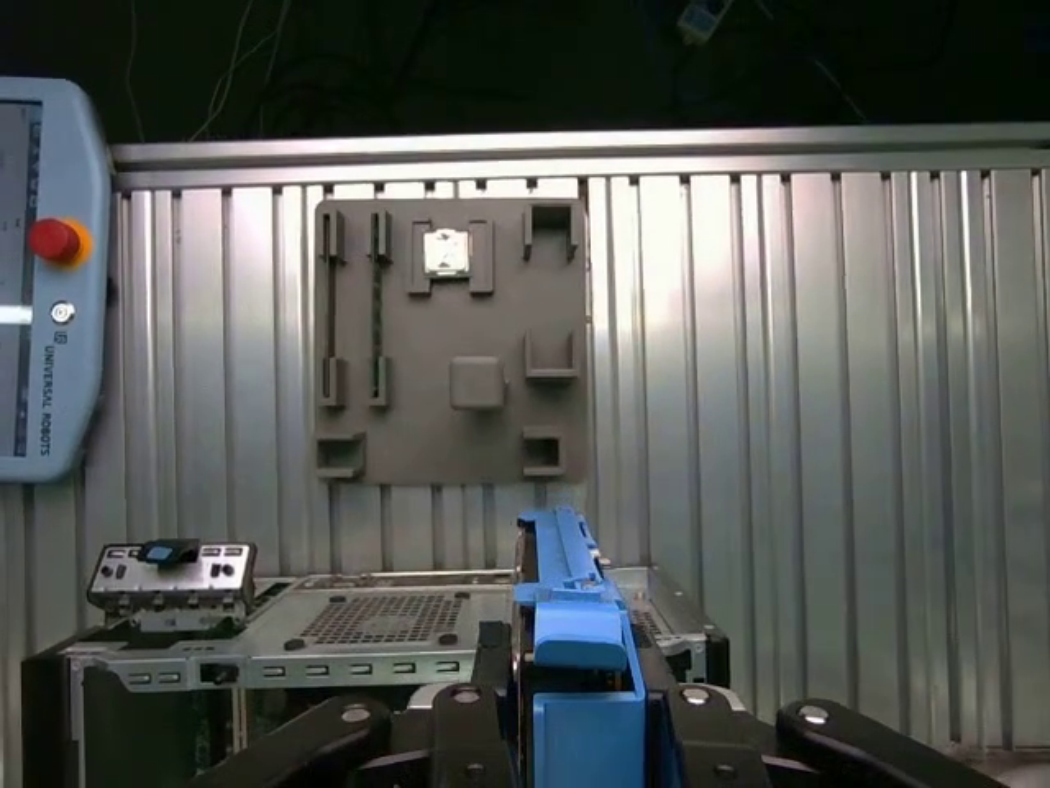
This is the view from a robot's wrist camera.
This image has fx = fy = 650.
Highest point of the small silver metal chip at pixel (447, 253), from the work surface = 2.1 cm
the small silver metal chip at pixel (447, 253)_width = 3.4 cm
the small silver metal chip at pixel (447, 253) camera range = 48.0 cm
